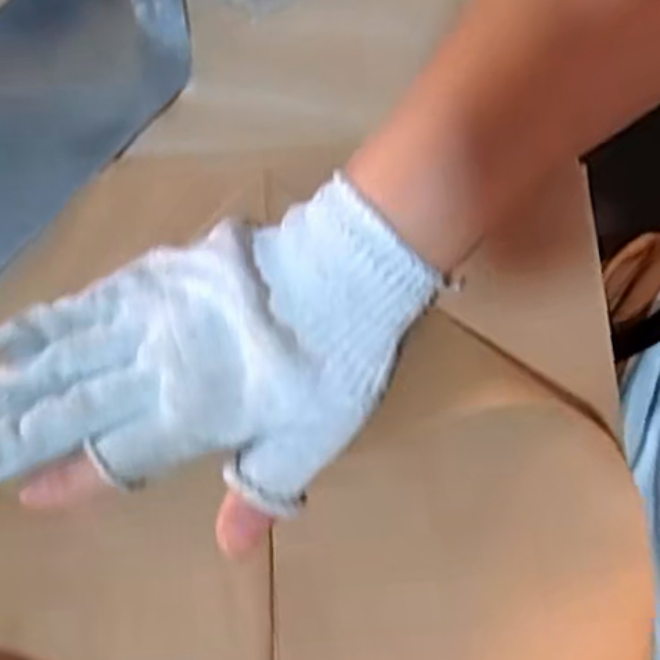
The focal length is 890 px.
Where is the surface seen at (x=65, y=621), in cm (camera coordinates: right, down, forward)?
(-9.7, 10.6, 31.5)

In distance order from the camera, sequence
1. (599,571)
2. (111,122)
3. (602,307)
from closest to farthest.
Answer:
(599,571), (602,307), (111,122)

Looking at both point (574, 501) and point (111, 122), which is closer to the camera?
point (574, 501)

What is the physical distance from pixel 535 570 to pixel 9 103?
11.95 inches

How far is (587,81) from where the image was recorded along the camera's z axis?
0.34 metres

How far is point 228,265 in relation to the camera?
33.1cm

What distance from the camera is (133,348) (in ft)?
1.11

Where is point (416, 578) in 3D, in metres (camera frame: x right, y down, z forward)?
(0.030, 0.090, 0.326)

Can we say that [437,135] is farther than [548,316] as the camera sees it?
No

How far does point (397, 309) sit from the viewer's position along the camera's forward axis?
1.088 feet

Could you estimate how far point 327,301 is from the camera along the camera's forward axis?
12.85 inches

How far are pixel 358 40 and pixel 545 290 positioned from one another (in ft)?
0.52

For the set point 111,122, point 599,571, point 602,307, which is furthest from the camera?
point 111,122

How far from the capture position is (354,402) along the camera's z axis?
33.1 cm

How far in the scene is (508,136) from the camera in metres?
0.34

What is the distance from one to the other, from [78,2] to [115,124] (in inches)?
2.93

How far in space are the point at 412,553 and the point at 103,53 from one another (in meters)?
0.27

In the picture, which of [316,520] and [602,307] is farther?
[602,307]

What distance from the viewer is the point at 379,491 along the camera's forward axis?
33.4 cm

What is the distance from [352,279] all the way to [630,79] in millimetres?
125

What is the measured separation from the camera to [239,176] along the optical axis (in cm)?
40.8

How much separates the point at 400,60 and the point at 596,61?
0.12 meters

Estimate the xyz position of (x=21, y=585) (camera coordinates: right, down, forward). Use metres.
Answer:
(-0.114, 0.094, 0.317)
